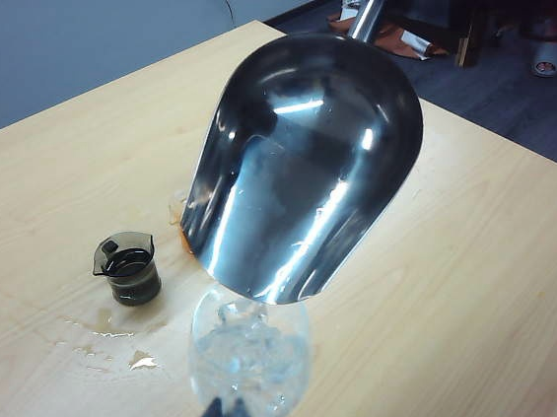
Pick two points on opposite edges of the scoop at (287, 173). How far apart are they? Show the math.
Physical size ≈ 16.4 cm
Edges: (217, 279), (372, 46)
Size in the image = √((372 - 217)² + (279 - 46)²) = 280 px
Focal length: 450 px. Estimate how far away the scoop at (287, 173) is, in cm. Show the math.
Depth = focal length · physical size / size in the image = 450 · 16.4 / 280 = 26.4 cm
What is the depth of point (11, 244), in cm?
53.9
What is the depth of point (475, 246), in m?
0.55
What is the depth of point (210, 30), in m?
2.31
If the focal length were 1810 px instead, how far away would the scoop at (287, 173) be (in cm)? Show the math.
Depth = focal length · physical size / size in the image = 1810 · 16.4 / 280 = 106.0 cm
